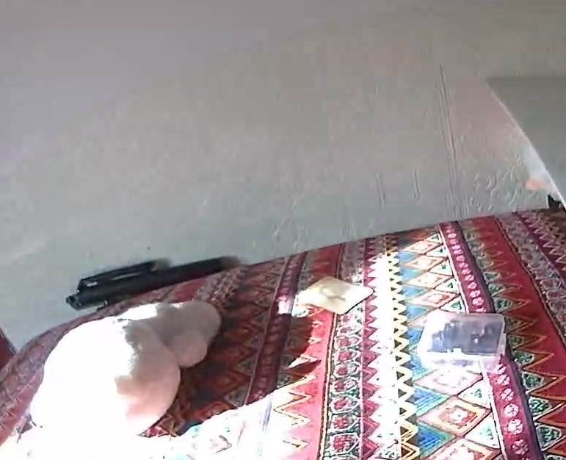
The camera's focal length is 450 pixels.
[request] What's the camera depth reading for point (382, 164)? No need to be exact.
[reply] 0.69 m
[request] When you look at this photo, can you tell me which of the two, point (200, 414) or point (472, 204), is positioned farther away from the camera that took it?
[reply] point (472, 204)
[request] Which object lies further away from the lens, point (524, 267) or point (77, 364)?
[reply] point (524, 267)
